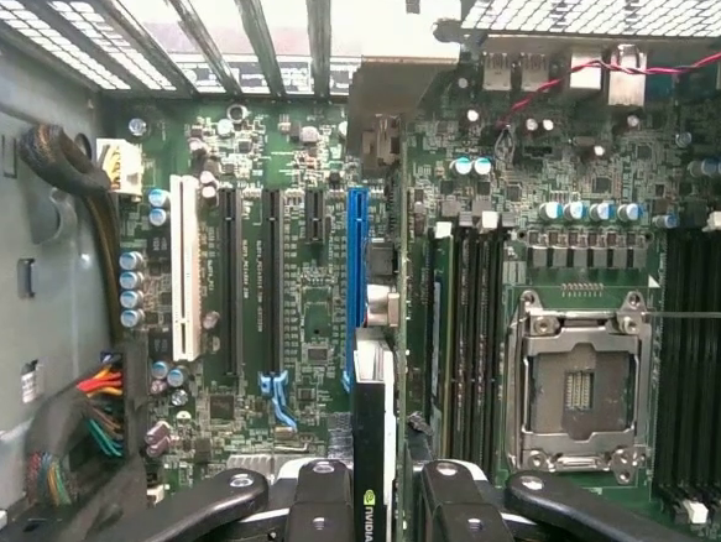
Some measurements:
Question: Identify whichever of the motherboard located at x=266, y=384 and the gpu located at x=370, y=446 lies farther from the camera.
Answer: The motherboard

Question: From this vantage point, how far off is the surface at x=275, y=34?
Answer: 16.4 cm

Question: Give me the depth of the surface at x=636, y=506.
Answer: 26.0 cm

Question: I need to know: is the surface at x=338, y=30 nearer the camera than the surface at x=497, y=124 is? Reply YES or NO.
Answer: YES

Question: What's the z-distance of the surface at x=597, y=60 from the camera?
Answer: 21.5 cm

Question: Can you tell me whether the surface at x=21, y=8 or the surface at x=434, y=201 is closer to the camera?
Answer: The surface at x=21, y=8

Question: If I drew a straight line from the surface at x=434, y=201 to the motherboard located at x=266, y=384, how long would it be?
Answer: 12.1 cm

